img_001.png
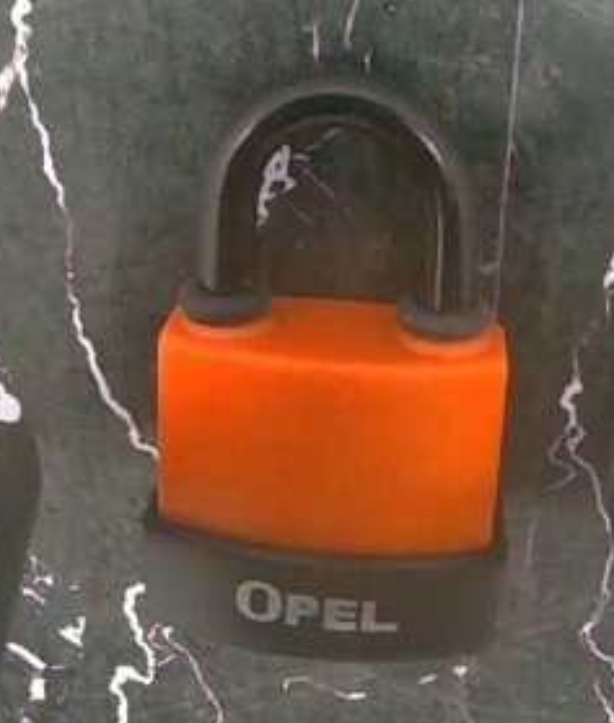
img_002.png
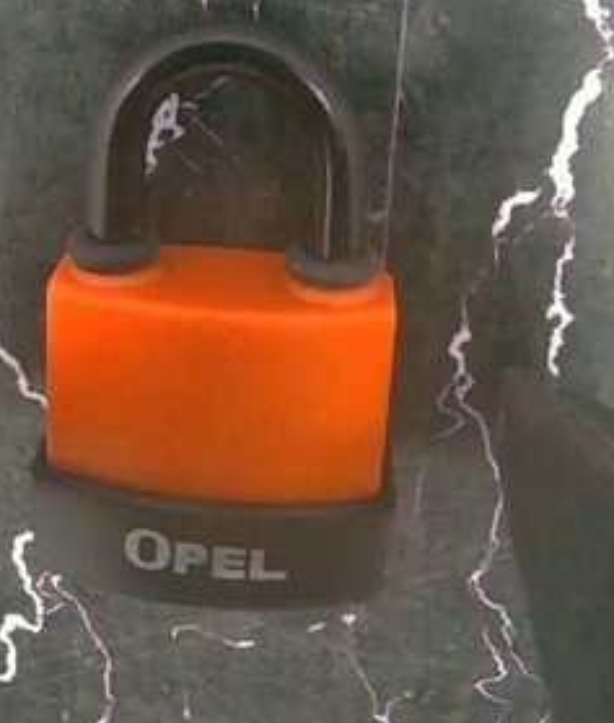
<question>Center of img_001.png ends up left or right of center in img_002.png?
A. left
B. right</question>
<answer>A</answer>
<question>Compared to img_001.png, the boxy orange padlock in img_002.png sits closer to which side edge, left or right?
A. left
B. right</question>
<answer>A</answer>
